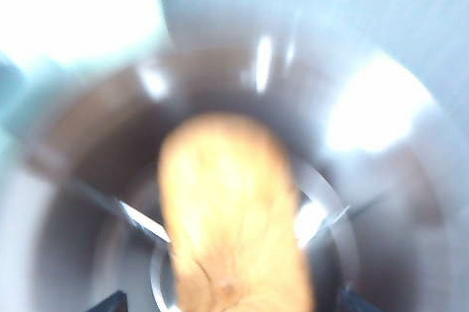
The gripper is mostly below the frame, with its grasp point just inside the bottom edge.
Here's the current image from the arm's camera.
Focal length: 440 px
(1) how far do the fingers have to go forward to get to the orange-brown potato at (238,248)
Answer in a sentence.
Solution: The along-axis distance from the fingertips to the orange-brown potato at (238,248) works out to 0.020 m.
